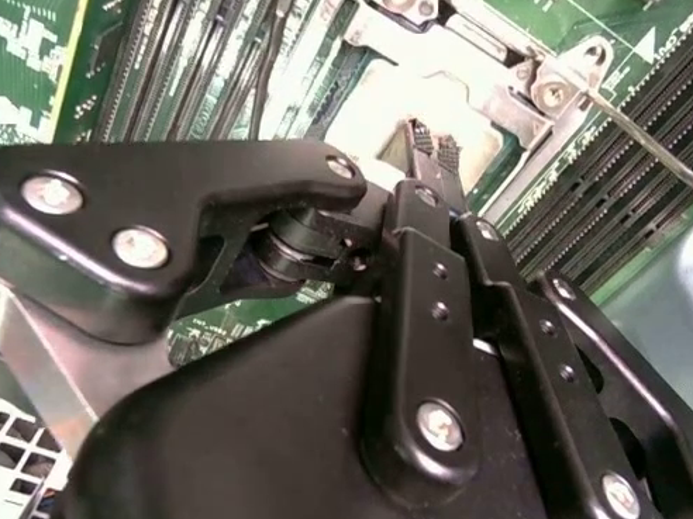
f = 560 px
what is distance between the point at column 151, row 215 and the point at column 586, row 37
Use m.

0.115 metres

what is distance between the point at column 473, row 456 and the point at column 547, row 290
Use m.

0.066 metres

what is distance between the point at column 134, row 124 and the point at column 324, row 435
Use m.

0.120 metres

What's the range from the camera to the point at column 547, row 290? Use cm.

12.3 centimetres

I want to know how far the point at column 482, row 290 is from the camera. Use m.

0.112 metres

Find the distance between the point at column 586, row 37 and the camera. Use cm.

13.7 centimetres

